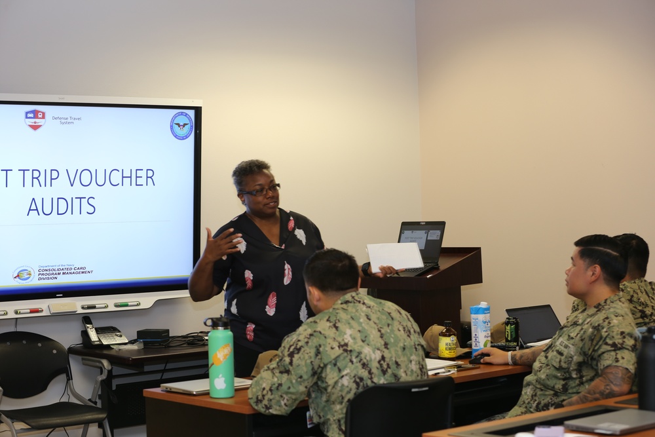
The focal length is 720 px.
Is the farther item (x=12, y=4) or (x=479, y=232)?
(x=479, y=232)

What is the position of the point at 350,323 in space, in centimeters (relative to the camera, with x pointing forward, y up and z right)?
(225, -33, 7)

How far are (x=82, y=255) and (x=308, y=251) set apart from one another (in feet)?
4.77

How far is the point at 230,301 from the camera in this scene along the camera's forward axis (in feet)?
10.7

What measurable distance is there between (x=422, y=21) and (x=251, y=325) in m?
3.19

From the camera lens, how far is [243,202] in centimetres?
329

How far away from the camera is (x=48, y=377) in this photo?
12.9 ft

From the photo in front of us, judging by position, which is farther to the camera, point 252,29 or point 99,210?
point 252,29

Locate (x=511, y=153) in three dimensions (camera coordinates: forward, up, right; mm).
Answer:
(4770, 429, 1215)

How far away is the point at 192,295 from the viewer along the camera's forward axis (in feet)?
10.6

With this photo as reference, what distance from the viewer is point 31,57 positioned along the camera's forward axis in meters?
4.14

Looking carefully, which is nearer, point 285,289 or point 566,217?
point 285,289

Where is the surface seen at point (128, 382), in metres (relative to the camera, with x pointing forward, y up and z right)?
(4.27, -0.97, -1.18)

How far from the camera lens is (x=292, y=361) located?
2188 mm

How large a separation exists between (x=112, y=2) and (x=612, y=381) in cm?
356

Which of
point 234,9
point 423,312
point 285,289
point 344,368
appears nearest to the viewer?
point 344,368

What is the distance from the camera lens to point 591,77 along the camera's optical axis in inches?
169

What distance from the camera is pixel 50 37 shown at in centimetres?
418

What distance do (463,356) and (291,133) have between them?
2.21 m

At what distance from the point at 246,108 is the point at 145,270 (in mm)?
1316

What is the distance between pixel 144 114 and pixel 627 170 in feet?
9.15

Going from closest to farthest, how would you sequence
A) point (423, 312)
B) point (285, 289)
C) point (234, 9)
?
point (285, 289), point (423, 312), point (234, 9)

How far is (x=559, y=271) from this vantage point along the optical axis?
14.6ft
